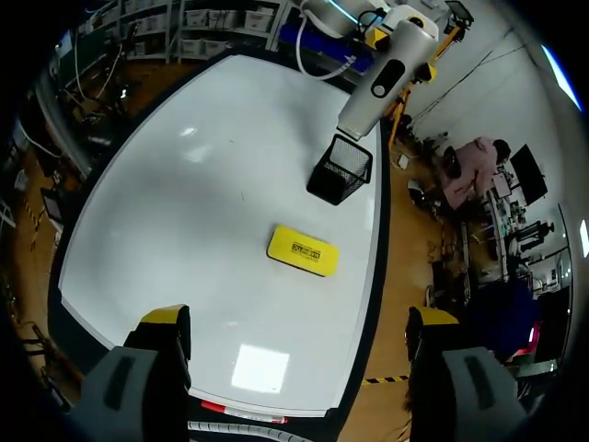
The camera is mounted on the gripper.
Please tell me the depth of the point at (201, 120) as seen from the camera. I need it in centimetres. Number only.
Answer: 34.0
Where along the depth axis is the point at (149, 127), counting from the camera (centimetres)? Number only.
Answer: 29.3
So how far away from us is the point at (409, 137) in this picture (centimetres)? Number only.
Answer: 210.1
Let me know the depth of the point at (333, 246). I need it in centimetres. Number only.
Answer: 30.9
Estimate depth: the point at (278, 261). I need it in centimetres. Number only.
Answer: 29.9
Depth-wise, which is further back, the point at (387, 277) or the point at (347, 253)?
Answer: point at (387, 277)
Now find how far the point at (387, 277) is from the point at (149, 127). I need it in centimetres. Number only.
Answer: 154.7
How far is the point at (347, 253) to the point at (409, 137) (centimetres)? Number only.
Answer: 255.7
